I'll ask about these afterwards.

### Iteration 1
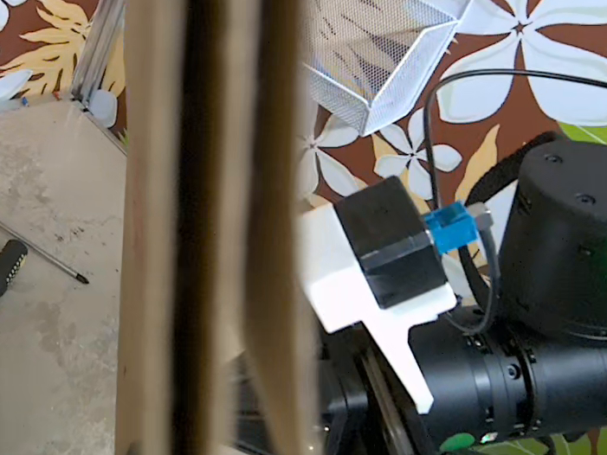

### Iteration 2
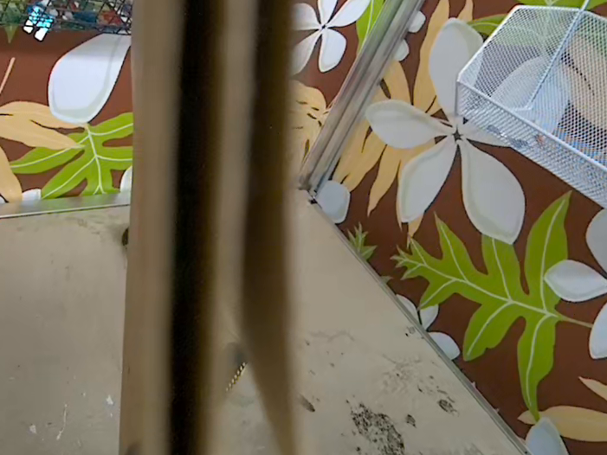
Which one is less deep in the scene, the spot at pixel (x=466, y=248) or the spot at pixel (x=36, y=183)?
The spot at pixel (x=36, y=183)
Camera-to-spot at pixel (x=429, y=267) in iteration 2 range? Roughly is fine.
34 in
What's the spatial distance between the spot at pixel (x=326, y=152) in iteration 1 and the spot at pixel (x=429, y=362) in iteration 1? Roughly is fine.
21 in
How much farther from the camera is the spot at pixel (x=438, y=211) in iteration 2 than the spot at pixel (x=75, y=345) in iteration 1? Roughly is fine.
10 in
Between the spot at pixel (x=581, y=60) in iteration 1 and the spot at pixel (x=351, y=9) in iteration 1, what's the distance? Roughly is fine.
9 in
